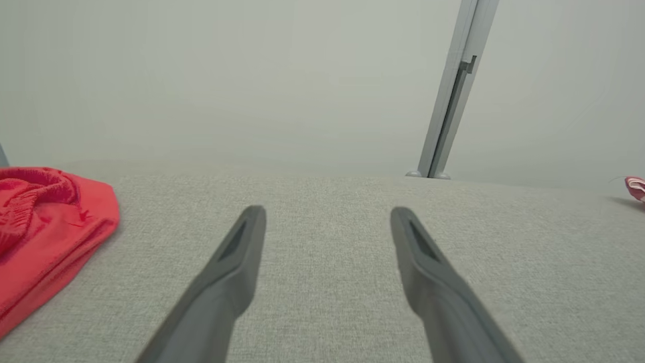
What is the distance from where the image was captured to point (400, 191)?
15.95 inches

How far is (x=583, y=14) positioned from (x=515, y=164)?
323mm

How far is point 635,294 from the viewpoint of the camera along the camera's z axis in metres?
0.261

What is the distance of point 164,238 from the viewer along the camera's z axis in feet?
0.954

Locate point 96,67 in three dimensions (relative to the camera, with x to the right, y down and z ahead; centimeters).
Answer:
(-45.6, -22.9, 67.6)

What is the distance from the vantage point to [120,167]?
42.2cm

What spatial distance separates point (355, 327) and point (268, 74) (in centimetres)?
56.7

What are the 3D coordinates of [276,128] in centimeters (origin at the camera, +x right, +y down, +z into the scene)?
(-10.1, -11.6, 72.5)

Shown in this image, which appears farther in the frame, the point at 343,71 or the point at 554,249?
the point at 343,71

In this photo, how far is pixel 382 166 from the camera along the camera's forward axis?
0.758 metres

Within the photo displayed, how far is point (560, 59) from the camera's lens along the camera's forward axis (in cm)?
64.3

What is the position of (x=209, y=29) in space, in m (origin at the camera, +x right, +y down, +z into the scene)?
(-0.214, -0.288, 0.637)

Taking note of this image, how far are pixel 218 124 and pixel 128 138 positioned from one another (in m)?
0.209

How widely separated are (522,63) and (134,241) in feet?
2.404

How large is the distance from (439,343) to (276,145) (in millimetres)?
698

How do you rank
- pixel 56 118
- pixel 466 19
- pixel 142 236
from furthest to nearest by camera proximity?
pixel 56 118
pixel 466 19
pixel 142 236

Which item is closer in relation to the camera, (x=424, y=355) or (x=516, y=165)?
(x=424, y=355)

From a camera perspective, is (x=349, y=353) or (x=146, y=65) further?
(x=146, y=65)

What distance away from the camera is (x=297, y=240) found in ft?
0.975

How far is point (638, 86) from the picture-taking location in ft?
2.157

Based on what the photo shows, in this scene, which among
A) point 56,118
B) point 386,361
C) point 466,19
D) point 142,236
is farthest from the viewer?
point 56,118

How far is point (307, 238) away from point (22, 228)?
0.716ft

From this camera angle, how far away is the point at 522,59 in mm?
646
